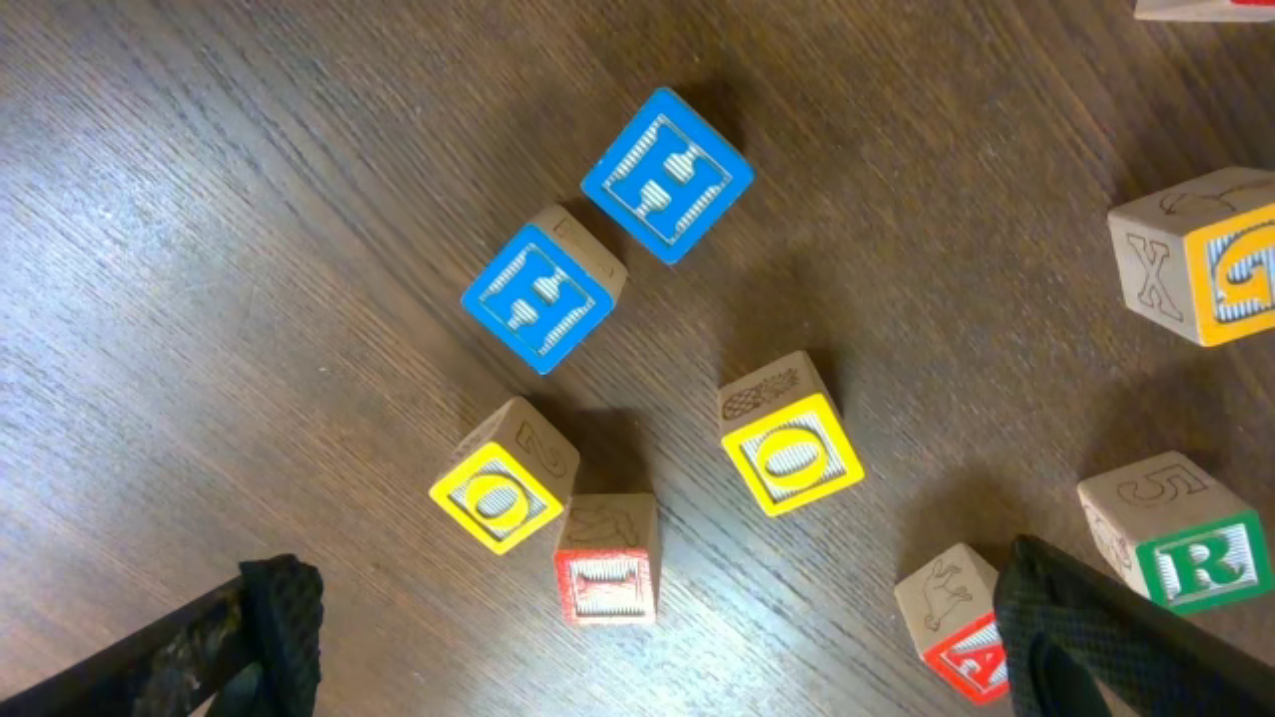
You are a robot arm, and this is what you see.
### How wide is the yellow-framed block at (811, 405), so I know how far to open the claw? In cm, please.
3.0

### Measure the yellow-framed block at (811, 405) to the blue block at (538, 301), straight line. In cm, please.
7.6

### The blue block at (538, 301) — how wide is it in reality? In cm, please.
3.0

